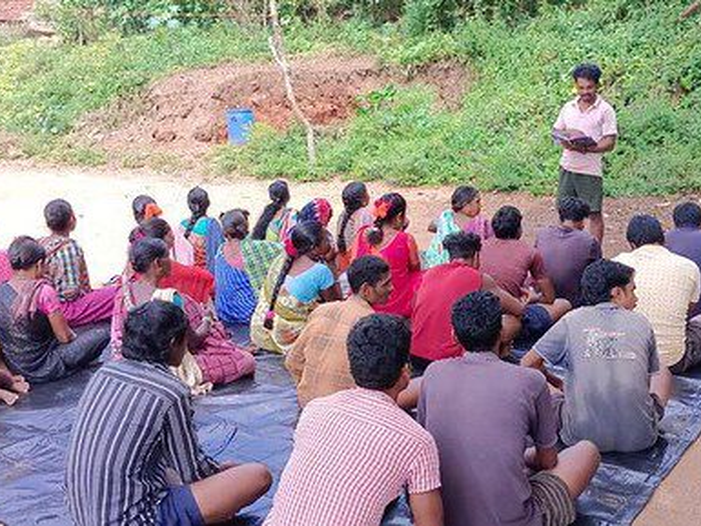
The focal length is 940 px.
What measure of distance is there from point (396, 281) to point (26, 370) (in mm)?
2446

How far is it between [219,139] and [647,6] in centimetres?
755

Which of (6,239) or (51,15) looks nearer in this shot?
(6,239)

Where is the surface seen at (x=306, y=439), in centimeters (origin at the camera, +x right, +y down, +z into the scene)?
(-15, 59, 317)

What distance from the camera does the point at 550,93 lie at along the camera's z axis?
45.3 ft

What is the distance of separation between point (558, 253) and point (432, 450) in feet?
11.6

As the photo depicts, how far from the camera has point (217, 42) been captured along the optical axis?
1955cm

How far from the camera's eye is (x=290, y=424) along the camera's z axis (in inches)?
212

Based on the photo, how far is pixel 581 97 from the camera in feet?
25.8

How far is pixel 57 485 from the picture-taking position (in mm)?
4834

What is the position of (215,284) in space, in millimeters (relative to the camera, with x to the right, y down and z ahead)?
(-1022, 166, 7227)

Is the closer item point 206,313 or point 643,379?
point 643,379

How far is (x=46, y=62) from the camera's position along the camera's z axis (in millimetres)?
21598

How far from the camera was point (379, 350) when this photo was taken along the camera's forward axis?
3.22 m

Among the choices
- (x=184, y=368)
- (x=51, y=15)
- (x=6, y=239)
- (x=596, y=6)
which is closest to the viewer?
(x=184, y=368)

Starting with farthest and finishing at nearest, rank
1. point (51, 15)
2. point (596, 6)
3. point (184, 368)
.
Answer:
point (51, 15), point (596, 6), point (184, 368)

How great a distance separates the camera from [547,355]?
4.44 m

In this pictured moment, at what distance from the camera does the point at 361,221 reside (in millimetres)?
7402

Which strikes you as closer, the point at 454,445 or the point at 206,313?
the point at 454,445

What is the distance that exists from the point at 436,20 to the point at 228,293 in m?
12.1

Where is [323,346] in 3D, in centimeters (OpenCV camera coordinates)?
(-14, 42, 473)

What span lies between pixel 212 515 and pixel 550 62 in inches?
482

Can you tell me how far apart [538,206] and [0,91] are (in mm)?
13888
